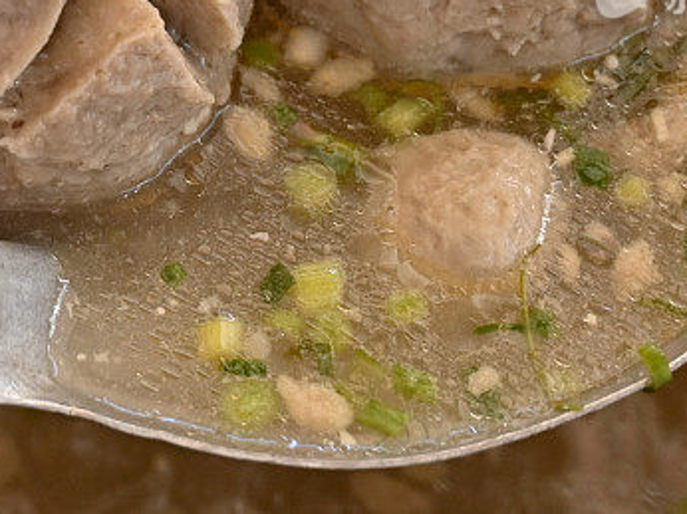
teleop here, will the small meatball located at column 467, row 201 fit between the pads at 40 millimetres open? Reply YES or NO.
YES.
